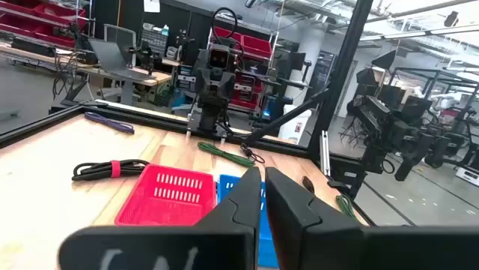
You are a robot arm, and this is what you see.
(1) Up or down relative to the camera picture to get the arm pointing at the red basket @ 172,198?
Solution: down
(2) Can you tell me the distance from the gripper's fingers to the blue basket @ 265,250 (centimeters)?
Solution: ~24 cm
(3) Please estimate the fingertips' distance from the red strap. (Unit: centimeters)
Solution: ~40 cm
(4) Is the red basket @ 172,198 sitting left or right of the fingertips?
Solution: left
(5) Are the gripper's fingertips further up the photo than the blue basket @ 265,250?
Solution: yes
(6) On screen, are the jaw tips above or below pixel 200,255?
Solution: above
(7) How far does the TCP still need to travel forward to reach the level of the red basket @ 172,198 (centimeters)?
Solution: ~25 cm
